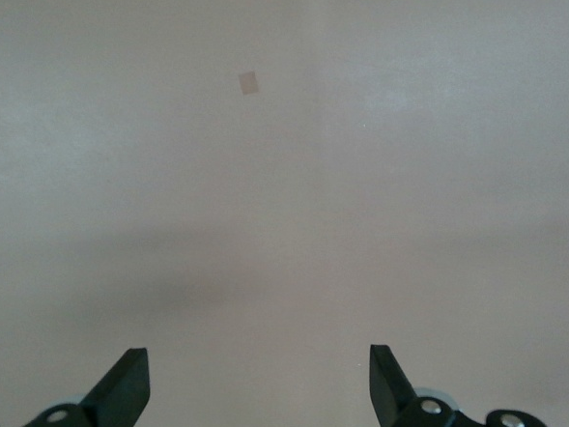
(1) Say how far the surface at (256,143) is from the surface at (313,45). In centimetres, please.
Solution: roughly 15.8 centimetres
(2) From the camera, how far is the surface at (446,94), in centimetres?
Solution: roughly 53.7 centimetres
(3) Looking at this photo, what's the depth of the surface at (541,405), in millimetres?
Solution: roughly 633 millimetres
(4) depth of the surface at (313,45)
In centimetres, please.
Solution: roughly 52.3 centimetres
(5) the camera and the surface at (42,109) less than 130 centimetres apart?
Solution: yes
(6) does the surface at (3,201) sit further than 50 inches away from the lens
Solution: no
